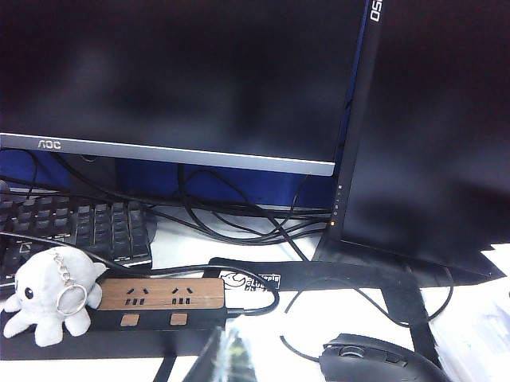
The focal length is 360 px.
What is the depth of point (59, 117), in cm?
38.0
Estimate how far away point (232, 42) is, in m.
0.351
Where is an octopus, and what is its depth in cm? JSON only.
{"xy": [50, 305], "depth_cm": 28.5}
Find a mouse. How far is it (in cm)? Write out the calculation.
Pixel: (374, 359)
Edge pixels: (319, 357), (425, 357)
Size in the image = 425 - 319 = 106 px
Physical size ≈ 9.0 cm
Distance from the camera = focal length × physical size / size in the image = 360 × 9.0 / 106 = 30.6 cm
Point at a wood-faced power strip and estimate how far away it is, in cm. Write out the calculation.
Pixel: (163, 294)
Edge pixels: (112, 278), (113, 357)
Size in the image = √((113 - 112)² + (357 - 278)²) = 79 px
Physical size ≈ 7.7 cm
Distance from the camera = focal length × physical size / size in the image = 360 × 7.7 / 79 = 35.1 cm
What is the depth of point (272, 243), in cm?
50.6
